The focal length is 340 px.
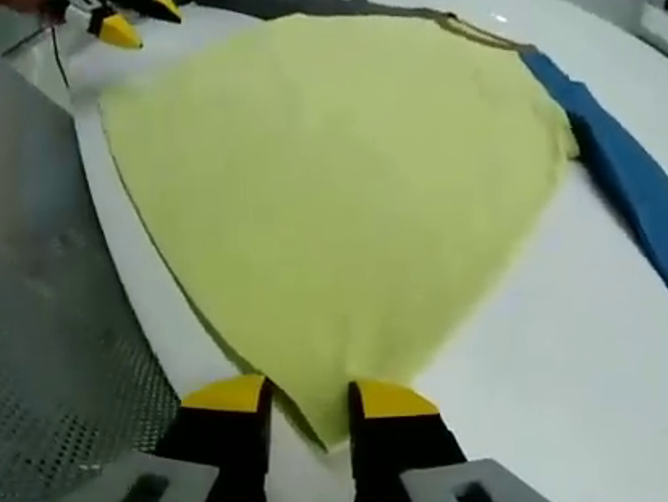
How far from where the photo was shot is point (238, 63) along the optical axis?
0.915ft

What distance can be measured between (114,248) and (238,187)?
0.082 m

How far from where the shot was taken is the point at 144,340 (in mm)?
139

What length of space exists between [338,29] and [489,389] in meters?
0.368

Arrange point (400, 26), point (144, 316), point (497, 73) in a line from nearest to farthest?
point (144, 316) < point (497, 73) < point (400, 26)

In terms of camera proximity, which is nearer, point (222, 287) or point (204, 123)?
point (222, 287)

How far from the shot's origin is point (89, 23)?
207 millimetres

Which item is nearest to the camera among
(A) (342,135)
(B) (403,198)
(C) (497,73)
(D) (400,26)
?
(B) (403,198)

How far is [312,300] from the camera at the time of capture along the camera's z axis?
146 millimetres

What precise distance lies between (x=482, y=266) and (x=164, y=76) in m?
0.330

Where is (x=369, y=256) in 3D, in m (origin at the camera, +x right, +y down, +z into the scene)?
(0.017, 0.003, 0.159)

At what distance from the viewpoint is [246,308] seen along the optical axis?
145 millimetres

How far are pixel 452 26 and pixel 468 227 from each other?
12.77 inches

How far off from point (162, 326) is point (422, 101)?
22.7cm

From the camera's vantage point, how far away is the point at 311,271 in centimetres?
15.5

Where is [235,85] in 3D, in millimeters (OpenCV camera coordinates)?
(-82, -139, 255)

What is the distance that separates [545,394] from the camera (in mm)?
119

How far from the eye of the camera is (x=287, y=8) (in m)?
0.400

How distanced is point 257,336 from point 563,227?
6.94 inches

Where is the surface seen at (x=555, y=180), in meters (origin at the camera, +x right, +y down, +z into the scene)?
(0.148, -0.042, 0.189)

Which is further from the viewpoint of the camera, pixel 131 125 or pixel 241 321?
pixel 131 125

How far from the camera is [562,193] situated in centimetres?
18.5

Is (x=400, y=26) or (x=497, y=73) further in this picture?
(x=400, y=26)
